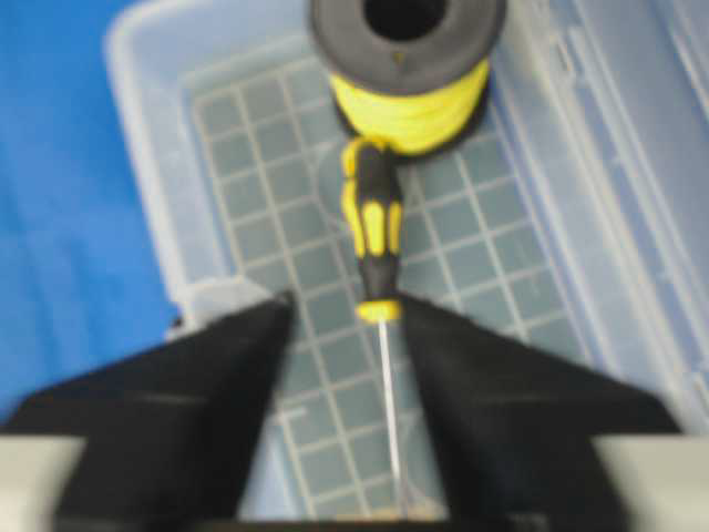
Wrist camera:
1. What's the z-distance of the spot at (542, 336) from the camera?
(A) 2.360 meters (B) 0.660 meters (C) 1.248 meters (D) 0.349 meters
D
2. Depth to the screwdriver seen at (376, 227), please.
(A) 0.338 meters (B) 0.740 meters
A
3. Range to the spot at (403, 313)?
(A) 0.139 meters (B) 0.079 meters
A
